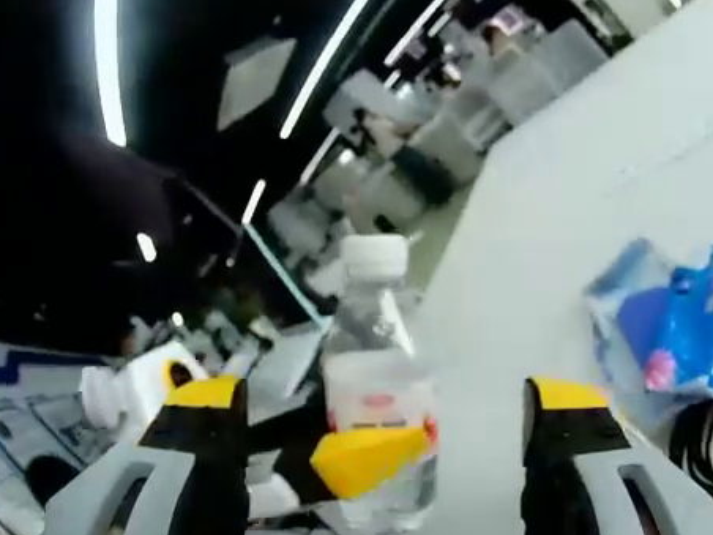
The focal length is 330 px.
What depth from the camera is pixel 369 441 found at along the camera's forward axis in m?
0.129

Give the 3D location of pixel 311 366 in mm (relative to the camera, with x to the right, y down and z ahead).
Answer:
(-84, 186, 600)

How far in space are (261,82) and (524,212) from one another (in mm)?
3382

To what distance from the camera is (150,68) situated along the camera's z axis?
1962mm

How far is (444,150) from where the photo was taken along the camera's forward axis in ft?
11.262

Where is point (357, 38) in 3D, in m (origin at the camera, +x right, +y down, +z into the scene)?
(-0.034, -3.067, 3.754)

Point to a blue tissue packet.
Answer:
(691, 327)

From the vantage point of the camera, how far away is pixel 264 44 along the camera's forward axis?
8.757 ft

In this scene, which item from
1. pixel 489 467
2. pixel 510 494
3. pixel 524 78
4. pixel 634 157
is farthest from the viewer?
pixel 524 78

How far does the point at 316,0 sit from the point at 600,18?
2835 mm

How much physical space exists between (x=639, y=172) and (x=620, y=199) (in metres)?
0.057

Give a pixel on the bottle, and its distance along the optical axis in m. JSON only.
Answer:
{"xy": [376, 390], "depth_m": 0.140}

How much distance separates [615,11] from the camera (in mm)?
1469

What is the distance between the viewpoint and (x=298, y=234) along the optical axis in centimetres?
501.6

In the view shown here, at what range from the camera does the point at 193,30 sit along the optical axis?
6.448 ft

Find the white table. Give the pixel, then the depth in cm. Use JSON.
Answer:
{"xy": [597, 209], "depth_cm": 40.3}

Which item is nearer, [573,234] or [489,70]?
[573,234]

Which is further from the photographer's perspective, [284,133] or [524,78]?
[284,133]

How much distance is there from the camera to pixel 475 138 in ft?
9.187

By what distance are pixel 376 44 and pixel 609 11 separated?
9.871ft
